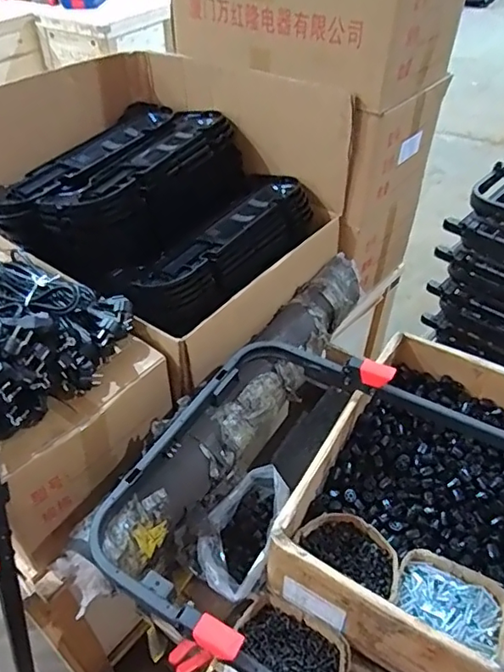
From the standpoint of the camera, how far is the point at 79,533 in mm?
718

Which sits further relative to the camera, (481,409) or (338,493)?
(481,409)

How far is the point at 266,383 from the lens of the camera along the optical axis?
936 millimetres

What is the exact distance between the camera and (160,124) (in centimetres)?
122.5

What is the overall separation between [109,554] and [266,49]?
0.982m

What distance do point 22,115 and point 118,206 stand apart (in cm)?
36.0

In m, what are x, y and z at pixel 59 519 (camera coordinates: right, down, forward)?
(-0.315, 0.301, 0.839)

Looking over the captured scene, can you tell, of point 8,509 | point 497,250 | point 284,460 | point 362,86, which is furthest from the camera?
point 497,250

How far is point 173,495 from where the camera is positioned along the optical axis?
2.652 feet

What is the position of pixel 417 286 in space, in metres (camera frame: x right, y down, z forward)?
(0.836, -0.245, 2.664)

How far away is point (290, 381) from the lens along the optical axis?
968mm

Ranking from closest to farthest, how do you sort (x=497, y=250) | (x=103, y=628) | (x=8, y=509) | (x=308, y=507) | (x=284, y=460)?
1. (x=8, y=509)
2. (x=308, y=507)
3. (x=284, y=460)
4. (x=103, y=628)
5. (x=497, y=250)

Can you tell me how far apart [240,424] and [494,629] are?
1.583ft

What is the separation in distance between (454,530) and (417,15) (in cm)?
90.6

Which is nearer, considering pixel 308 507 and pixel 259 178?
pixel 308 507

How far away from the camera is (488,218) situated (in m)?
1.488

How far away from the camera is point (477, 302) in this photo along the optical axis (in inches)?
65.94

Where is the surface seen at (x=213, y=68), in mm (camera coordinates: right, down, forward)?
(-87, -598, 1198)

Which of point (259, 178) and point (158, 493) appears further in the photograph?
point (259, 178)

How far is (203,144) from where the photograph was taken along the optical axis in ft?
3.717

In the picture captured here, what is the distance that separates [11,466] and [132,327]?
0.298 meters

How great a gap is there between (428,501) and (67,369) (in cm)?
64.6

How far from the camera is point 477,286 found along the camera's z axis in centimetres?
164.1
